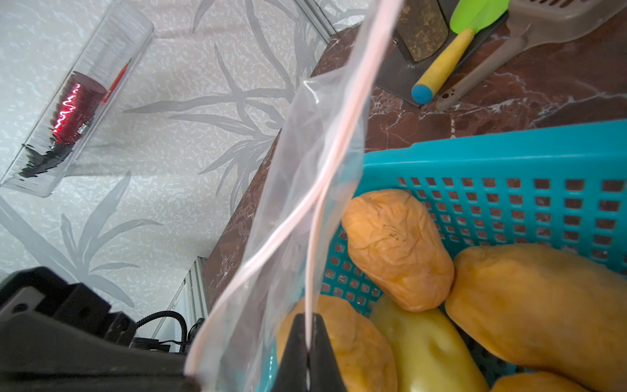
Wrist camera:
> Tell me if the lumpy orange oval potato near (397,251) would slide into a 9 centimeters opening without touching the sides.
yes
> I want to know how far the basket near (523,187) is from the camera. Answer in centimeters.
approx. 11.7 centimeters
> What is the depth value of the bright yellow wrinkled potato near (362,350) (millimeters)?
approx. 124 millimeters
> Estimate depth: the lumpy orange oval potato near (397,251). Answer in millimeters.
approx. 143 millimeters
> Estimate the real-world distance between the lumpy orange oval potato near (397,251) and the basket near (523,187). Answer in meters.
approx. 0.073 meters
